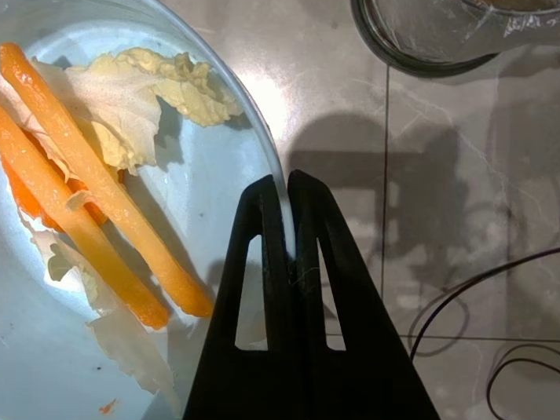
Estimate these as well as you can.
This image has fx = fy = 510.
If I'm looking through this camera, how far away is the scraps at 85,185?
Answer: Its depth is about 14.0 centimeters.
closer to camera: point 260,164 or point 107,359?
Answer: Point 260,164, I think.
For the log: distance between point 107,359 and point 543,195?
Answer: My estimate is 69.6 centimeters.
